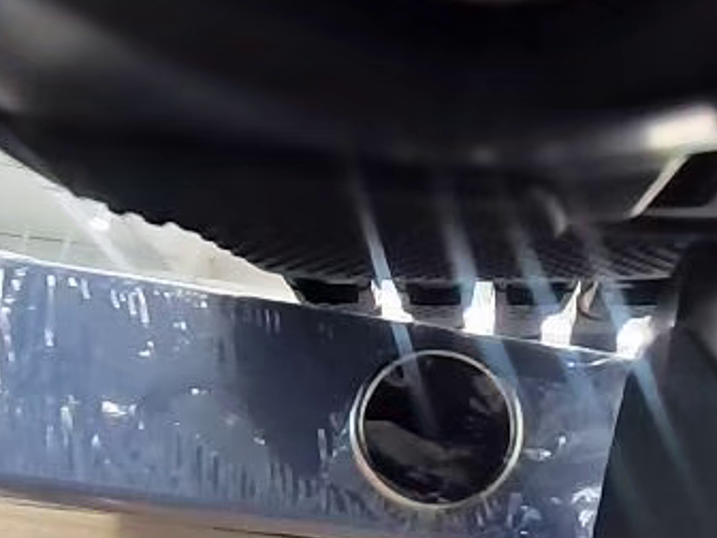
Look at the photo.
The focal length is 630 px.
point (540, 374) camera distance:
10.7 centimetres
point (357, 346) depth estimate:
11.4 centimetres
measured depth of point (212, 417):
11.3 centimetres
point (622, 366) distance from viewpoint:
10.6 centimetres
